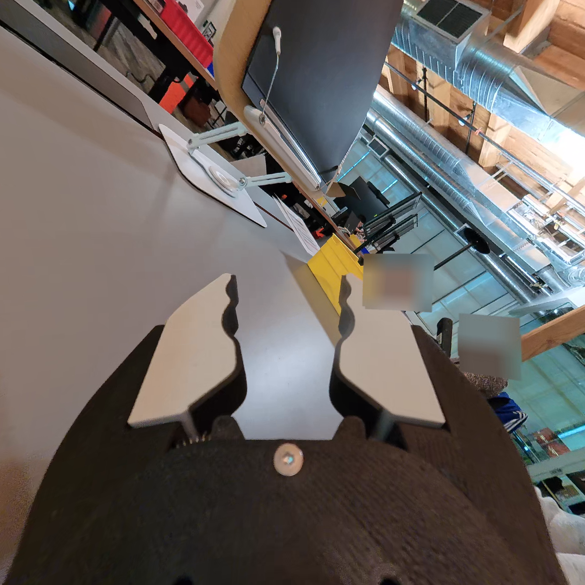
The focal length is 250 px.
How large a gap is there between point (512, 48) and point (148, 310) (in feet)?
13.211

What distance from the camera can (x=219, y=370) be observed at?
0.073 metres

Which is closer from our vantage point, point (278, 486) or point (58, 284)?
point (278, 486)

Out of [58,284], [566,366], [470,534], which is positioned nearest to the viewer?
[470,534]

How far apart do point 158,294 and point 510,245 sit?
592.0 cm

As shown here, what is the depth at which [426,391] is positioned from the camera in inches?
2.65

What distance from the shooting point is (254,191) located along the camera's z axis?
69.8 cm

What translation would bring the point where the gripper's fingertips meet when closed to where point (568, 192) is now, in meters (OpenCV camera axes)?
(3.547, -1.281, 3.010)

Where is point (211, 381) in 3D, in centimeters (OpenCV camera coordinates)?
(-2.3, 2.5, 7.0)

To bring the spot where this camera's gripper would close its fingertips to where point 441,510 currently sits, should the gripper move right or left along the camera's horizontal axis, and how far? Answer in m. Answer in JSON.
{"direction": "right", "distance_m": 0.028}

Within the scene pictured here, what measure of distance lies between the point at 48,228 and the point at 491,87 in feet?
11.509

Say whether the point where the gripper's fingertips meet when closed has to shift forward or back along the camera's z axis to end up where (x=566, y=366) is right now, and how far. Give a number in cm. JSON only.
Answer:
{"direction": "forward", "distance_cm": 453.6}

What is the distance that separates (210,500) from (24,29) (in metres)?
0.508

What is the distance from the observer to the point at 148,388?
68 millimetres

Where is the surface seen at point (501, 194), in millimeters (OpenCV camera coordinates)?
(3466, -1621, 4061)

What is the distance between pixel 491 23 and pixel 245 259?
4552mm

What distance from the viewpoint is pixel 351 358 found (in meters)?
0.077

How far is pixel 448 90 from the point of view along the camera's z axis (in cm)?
416.3

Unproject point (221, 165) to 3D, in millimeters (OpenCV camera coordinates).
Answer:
(-172, -309, 595)

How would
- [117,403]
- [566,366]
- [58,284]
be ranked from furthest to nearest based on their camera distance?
[566,366], [58,284], [117,403]

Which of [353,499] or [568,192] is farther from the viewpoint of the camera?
[568,192]

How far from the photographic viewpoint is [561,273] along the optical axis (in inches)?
145.77

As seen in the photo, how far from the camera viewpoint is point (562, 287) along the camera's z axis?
399.5cm

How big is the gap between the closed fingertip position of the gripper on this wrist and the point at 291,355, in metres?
0.174

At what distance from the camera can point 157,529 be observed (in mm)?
41

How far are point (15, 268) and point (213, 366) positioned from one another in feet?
0.457

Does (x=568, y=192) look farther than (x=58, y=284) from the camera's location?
Yes
